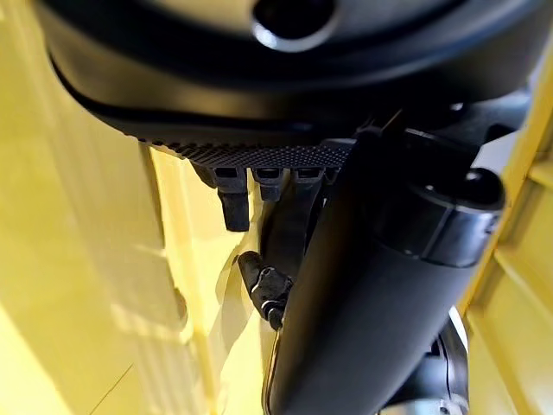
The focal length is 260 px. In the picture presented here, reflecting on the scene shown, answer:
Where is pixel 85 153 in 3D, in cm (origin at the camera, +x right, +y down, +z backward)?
(-8.3, -2.6, -10.7)

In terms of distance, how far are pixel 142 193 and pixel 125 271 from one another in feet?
0.16

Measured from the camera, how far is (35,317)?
0.12 m

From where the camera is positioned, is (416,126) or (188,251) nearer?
(416,126)

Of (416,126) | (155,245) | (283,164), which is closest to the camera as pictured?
(416,126)

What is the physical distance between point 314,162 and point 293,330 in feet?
0.17

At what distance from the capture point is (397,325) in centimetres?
6.7

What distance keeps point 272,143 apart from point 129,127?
0.118 ft

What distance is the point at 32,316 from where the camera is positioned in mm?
121

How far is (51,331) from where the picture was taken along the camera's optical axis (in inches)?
5.13

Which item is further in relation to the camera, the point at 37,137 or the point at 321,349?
the point at 37,137

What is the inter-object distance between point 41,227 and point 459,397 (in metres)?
0.24

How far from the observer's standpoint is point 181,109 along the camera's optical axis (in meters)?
0.06

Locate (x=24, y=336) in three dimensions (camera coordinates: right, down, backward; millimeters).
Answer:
(-122, 55, -119)

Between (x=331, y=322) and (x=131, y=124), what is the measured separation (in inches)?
2.81

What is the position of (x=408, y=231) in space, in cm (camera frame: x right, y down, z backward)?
(2.4, 0.3, -5.3)

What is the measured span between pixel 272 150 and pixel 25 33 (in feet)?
0.32

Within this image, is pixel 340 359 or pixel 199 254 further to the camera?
pixel 199 254

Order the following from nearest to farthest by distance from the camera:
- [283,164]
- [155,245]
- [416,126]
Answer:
[416,126], [283,164], [155,245]

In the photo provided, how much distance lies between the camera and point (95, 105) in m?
0.06

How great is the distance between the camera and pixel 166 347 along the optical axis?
16.4 centimetres

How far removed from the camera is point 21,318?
117 mm

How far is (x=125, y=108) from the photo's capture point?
0.204 feet
